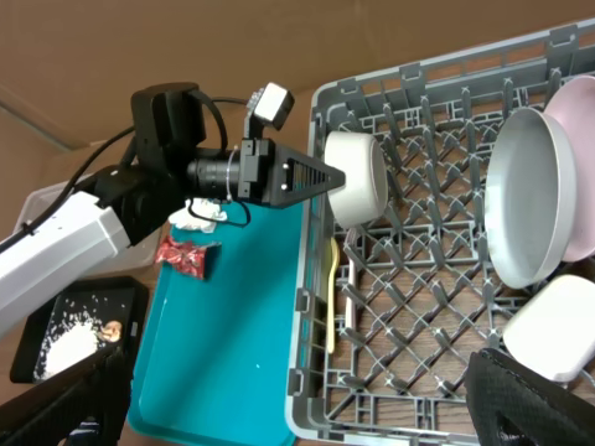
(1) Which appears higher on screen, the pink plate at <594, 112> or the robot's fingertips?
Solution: The pink plate at <594, 112>.
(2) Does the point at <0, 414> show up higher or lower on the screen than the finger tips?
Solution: Lower.
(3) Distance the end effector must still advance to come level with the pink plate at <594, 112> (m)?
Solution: Roughly 0.326 m.
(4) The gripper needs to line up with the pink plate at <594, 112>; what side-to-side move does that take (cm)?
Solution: 28.6 cm to the right.
